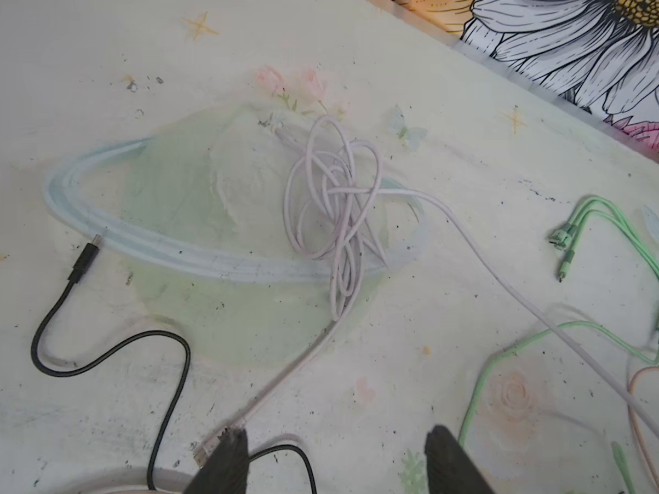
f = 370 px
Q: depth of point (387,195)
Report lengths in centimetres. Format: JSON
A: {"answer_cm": 31.9}
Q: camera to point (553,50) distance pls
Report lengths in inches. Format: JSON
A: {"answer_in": 16.6}
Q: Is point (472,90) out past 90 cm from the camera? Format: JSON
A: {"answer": false}
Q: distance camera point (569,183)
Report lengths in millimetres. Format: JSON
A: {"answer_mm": 402}
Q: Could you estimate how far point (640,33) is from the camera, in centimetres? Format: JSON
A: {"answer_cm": 38.1}
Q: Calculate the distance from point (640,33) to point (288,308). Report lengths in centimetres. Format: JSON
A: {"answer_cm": 45.7}
